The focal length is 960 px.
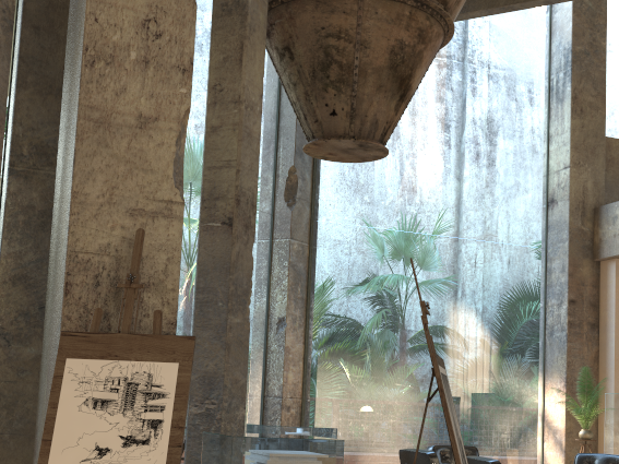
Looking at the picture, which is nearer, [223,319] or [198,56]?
[223,319]

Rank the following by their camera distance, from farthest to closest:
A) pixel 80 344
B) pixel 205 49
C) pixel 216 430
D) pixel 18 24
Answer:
1. pixel 205 49
2. pixel 18 24
3. pixel 216 430
4. pixel 80 344

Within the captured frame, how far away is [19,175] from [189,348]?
4462 mm

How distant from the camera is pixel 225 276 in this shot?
702 cm

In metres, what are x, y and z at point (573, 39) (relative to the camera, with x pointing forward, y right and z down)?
(13.08, 3.58, -2.59)

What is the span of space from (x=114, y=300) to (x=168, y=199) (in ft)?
2.14

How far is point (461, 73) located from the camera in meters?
56.6

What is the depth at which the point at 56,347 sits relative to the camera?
5272 mm

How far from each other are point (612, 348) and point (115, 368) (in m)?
8.92

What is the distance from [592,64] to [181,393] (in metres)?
10.0

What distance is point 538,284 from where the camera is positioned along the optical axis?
5649 centimetres

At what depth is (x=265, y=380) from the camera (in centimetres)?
1133

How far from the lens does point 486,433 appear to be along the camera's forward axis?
1955 inches

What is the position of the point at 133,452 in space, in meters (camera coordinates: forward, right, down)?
(4.60, -0.85, 1.06)

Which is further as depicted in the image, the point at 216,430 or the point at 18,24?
the point at 18,24

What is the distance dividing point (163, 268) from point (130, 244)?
0.73ft

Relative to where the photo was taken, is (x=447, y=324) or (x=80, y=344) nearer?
(x=80, y=344)

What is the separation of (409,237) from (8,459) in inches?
1694

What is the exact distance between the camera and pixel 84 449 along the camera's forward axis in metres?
4.63

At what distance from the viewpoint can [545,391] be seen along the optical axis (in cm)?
1265

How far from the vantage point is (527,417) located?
4960 cm

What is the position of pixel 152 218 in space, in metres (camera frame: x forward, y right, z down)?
(5.42, -0.88, -0.07)

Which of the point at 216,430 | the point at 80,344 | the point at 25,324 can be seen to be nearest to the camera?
the point at 80,344
